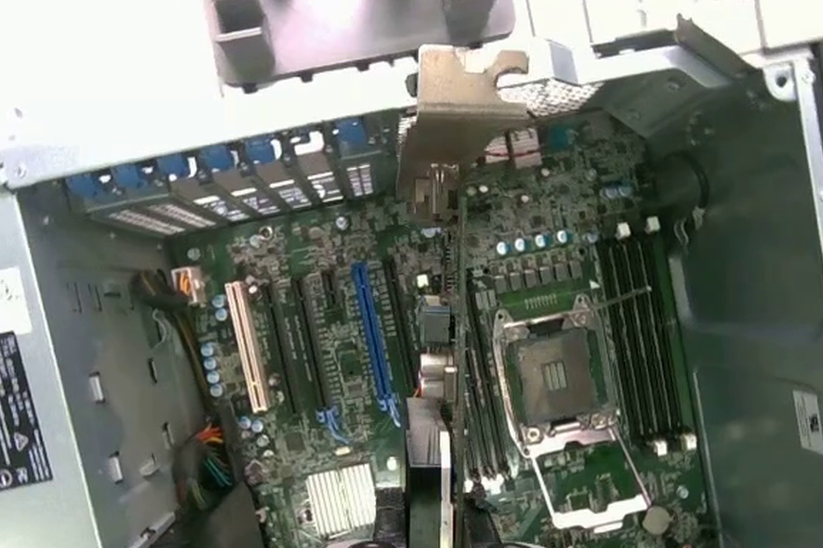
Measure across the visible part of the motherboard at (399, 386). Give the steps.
Actual size ~ 30.5 cm
Endpoints: (237, 424), (675, 323)
Size in the image = sqrt((675 - 237)**2 + (424 - 323)**2) = 449 px
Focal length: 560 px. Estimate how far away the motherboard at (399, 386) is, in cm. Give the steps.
Depth = focal length * actual size / size in the image = 560 * 30.5 / 449 = 38.0 cm
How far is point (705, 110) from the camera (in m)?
0.28
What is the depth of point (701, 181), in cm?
32.1
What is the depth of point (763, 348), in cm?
29.9
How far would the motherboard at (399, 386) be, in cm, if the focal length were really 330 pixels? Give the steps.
Depth = focal length * actual size / size in the image = 330 * 30.5 / 449 = 22.4 cm
